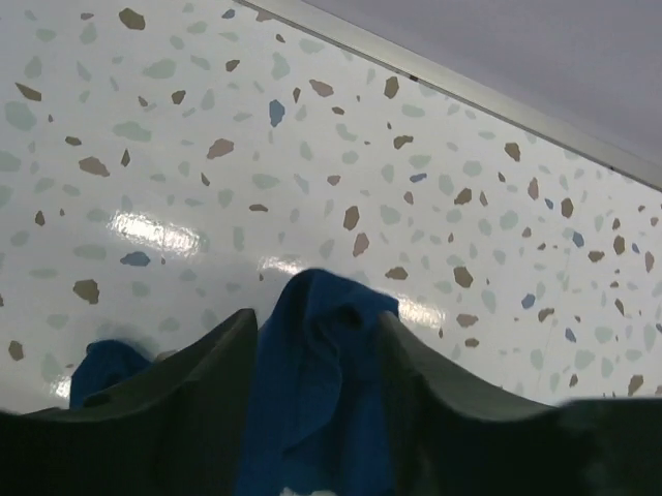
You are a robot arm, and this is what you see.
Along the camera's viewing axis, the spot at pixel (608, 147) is 39.4 centimeters out.
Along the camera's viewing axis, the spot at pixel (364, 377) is 30.6 centimeters out.
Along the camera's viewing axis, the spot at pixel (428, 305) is 34.4 centimeters out.
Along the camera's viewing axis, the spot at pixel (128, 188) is 29.1 centimeters out.
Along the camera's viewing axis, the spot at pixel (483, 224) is 35.9 centimeters out.
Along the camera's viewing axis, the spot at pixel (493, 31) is 30.4 centimeters out.
